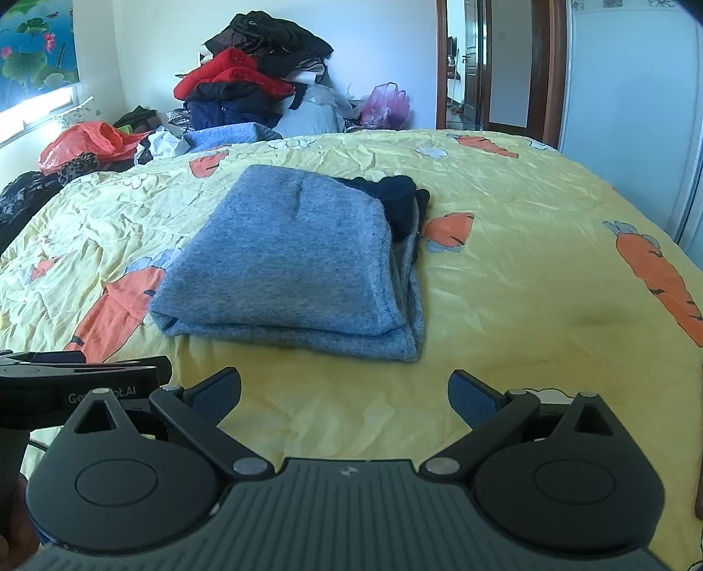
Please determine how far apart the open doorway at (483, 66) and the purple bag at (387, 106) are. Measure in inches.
93.6

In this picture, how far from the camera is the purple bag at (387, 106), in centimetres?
183.0

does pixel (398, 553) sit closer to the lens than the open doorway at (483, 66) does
Yes.

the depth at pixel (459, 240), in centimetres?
31.9

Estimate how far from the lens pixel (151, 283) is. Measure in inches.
11.8

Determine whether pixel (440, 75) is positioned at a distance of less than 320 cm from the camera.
Yes.

